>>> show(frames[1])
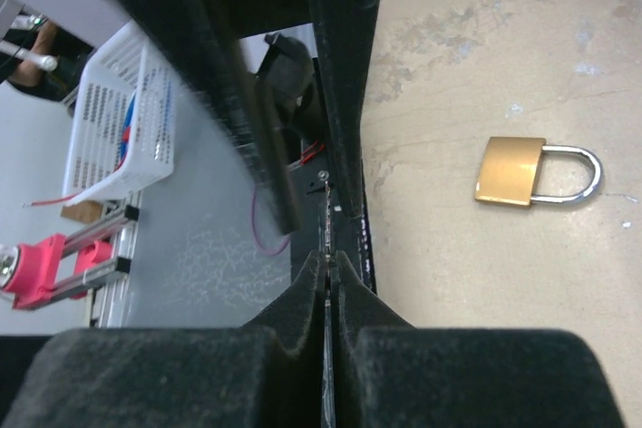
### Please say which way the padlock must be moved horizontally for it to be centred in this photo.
left

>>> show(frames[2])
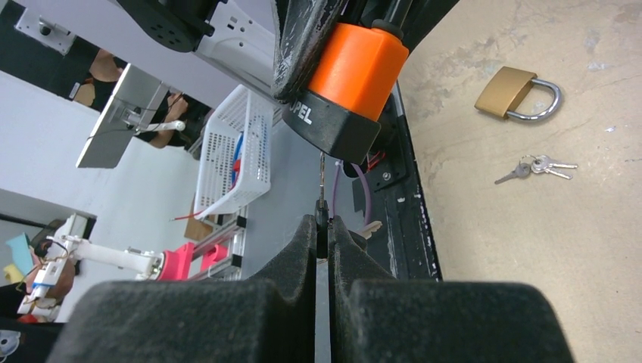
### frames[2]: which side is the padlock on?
right

